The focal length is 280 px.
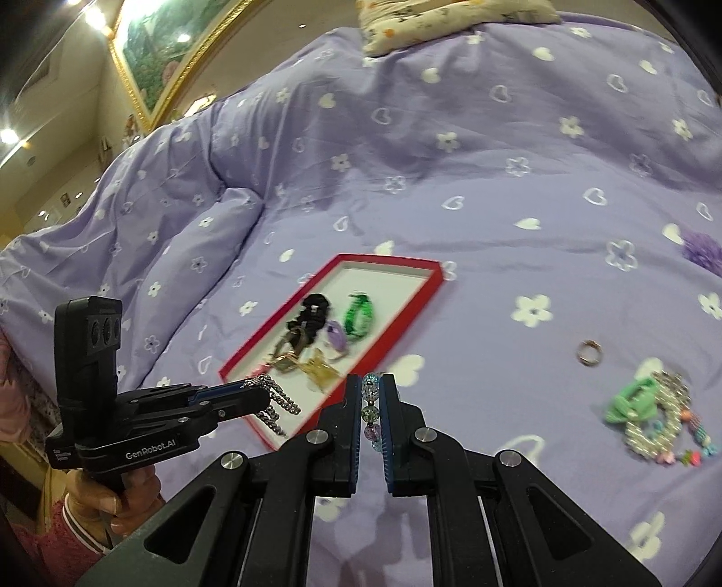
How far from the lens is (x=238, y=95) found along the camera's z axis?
0.665m

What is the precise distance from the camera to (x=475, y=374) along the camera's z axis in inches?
9.16

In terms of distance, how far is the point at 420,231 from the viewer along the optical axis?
1.432 ft

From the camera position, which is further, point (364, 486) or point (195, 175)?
point (195, 175)

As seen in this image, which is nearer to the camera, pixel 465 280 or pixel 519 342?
pixel 519 342

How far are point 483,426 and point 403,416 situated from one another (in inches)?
5.37

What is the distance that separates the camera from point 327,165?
56.8 centimetres

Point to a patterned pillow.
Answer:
(451,17)

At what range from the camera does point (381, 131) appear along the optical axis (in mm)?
478

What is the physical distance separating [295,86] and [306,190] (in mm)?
275

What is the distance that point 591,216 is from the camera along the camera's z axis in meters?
0.278

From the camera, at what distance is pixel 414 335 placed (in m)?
0.300

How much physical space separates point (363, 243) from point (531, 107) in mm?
424

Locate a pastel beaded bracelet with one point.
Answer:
(370, 406)

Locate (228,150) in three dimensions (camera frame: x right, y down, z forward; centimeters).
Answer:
(-43.8, -50.5, 69.6)

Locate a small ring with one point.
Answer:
(589, 352)

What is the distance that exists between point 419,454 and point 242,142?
0.874 metres

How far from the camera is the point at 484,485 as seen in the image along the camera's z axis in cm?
6.4

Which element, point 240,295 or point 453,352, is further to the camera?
point 240,295

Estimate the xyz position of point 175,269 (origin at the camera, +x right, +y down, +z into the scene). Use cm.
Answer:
(-50.8, -10.7, 60.6)
